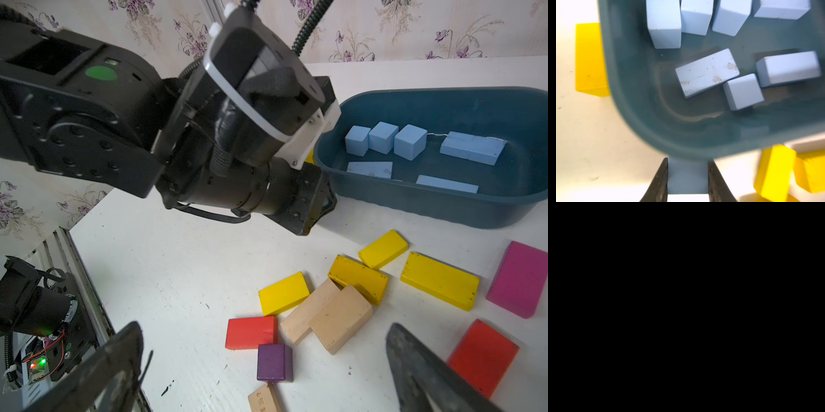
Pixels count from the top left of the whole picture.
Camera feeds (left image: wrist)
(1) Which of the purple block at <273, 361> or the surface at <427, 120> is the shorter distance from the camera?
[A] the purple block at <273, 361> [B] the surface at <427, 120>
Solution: [A] the purple block at <273, 361>
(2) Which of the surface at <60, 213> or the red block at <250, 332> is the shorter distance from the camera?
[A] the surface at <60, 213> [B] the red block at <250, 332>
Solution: [B] the red block at <250, 332>
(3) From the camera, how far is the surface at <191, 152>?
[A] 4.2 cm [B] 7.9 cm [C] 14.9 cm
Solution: [C] 14.9 cm
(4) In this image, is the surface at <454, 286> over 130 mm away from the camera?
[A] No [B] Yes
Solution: [B] Yes
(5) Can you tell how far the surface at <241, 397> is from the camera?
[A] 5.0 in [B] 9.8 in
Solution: [B] 9.8 in
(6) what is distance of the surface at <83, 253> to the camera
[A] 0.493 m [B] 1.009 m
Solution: [A] 0.493 m
